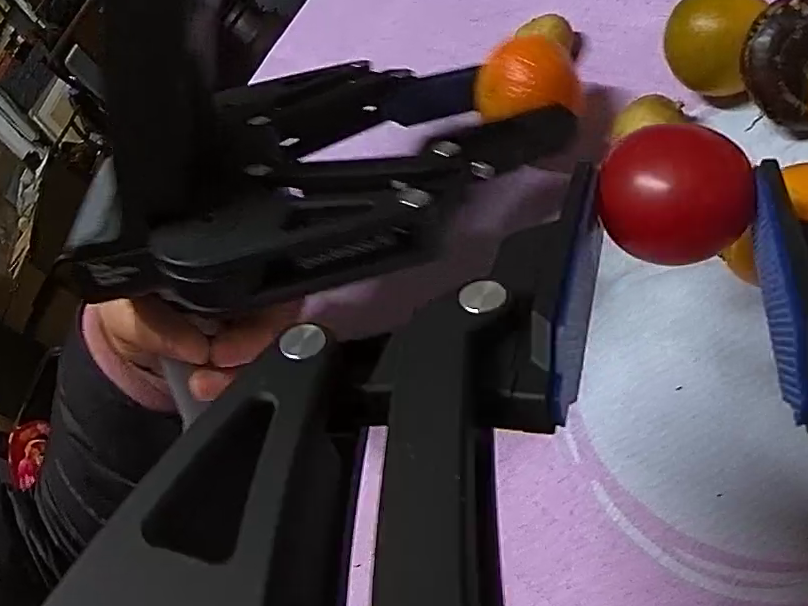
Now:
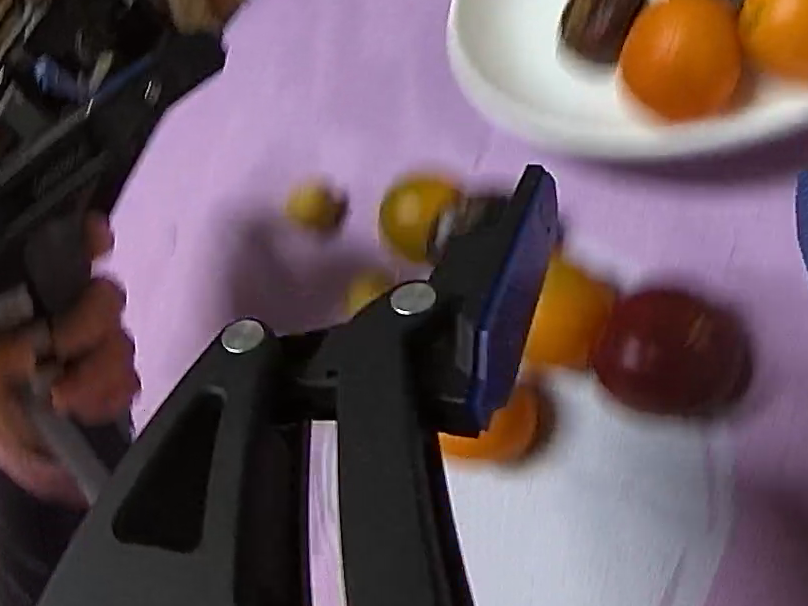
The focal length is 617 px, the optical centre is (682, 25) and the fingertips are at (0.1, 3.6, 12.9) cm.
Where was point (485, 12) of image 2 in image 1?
out of view
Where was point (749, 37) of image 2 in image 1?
out of view
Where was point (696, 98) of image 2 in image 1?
out of view
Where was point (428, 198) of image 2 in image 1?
[735, 10]
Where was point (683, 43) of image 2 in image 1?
out of view
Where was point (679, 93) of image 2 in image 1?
out of view
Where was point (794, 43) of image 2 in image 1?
out of view
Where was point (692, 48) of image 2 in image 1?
out of view
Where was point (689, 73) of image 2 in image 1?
out of view
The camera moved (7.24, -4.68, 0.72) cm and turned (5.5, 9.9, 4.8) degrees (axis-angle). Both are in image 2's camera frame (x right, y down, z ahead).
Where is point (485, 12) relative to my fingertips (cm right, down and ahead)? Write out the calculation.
In image 1: out of view, so can't triangulate
Depth by eye ≈ 27.6 cm
Right of the camera ≈ -9.1 cm
Down from the camera ≈ -0.6 cm
From the fingertips = (right, down, depth) - fingertips = (-9.1, -0.6, 27.6) - (0.1, 3.6, 12.9) = (-9.2, -4.2, 14.7) cm
Between the fingers? no
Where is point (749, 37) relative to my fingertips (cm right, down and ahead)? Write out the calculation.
In image 1: out of view, so can't triangulate
Depth by eye ≈ 18.7 cm
Right of the camera = (x - centre x) × depth / focal length = (749 - 682) × 18.7 / 617 = 2.0 cm
Down from the camera = (y - centre y) × depth / focal length = (37 - 25) × 18.7 / 617 = 0.4 cm
From the fingertips = (right, down, depth) - fingertips = (2.0, 0.4, 18.7) - (0.1, 3.6, 12.9) = (1.9, -3.2, 5.8) cm
Between the fingers? no
